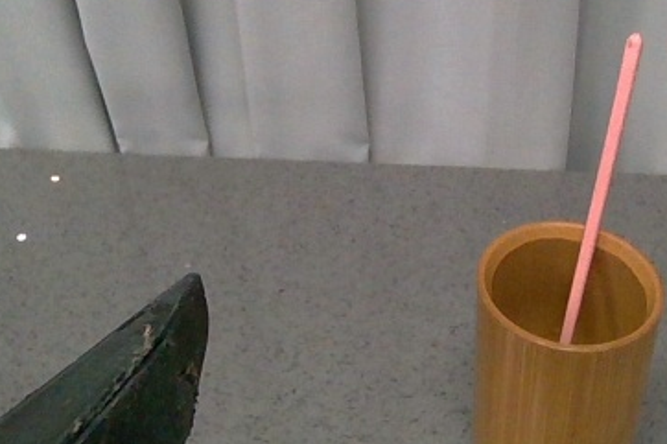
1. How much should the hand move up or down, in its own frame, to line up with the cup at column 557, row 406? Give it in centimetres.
Move 18.9 cm down.
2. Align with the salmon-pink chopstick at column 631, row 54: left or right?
Hmm, right.
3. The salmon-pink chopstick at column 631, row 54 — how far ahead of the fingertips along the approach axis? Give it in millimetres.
I'd say 236 mm.
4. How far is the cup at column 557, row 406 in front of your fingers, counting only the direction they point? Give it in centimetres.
13.5 cm more.
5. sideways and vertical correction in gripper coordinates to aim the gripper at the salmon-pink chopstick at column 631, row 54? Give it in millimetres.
Shift 83 mm right and 70 mm down.
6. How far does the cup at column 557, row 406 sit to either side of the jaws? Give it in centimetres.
About 4.5 cm right.
